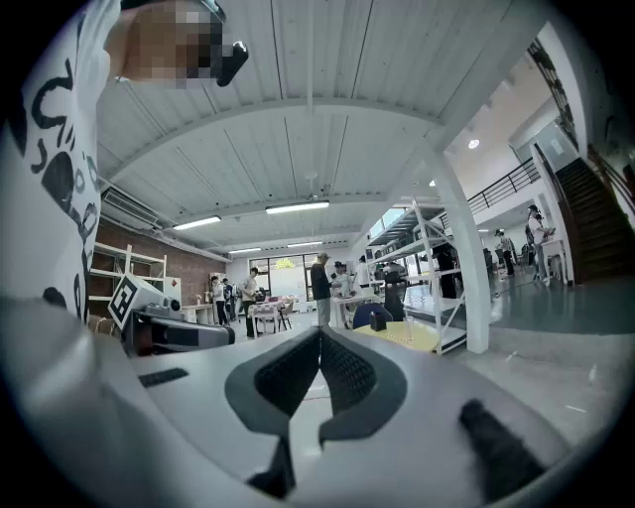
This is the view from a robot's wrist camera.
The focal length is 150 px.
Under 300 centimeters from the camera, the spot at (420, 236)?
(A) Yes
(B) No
A
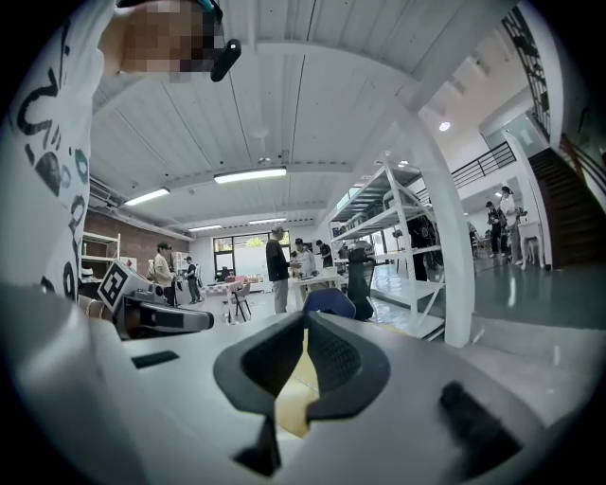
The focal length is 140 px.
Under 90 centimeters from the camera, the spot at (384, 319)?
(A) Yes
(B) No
B
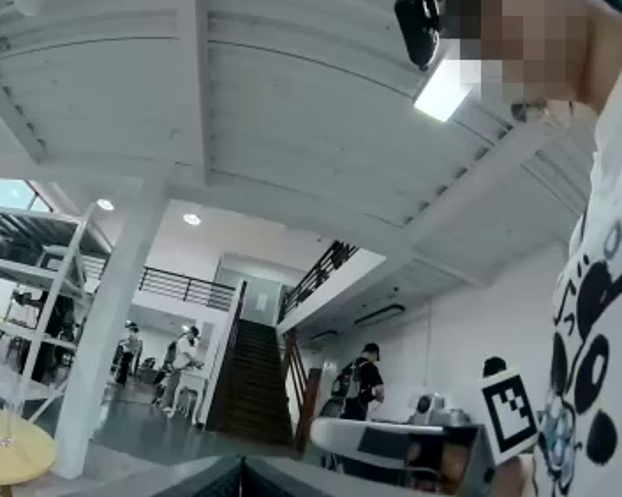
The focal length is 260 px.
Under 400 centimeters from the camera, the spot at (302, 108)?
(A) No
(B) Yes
B
